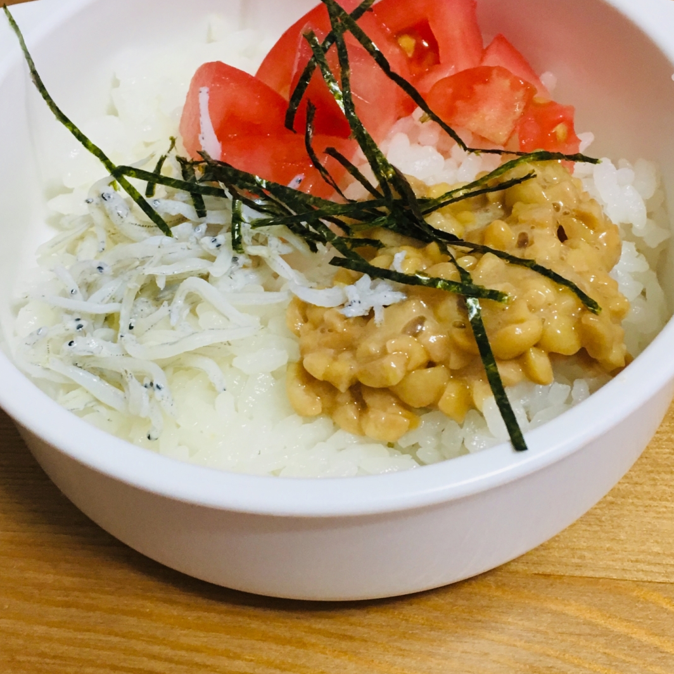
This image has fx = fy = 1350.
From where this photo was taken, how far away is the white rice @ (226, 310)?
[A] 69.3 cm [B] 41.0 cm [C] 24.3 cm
C
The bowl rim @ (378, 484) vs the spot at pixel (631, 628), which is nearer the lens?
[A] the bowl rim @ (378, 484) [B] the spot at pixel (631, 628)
A
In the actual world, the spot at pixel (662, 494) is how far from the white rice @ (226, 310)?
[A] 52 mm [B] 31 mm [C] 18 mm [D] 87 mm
D
